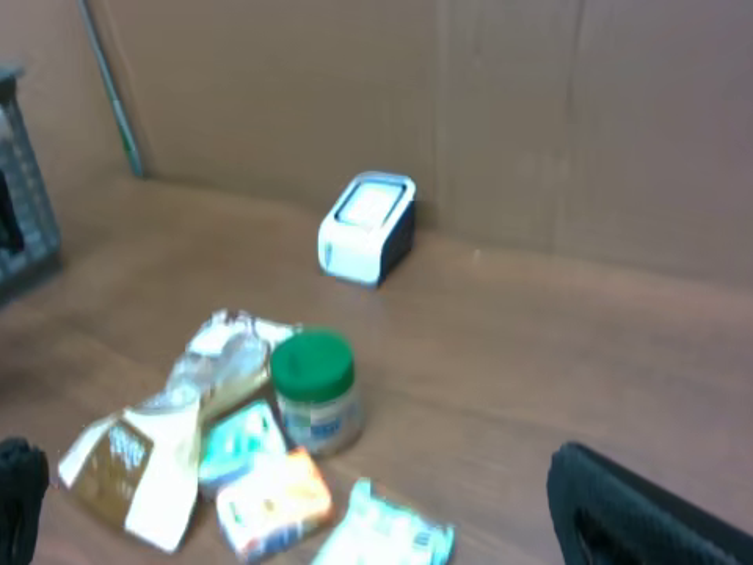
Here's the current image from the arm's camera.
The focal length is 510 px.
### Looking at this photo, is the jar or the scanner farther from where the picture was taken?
scanner

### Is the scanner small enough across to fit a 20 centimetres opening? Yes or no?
yes

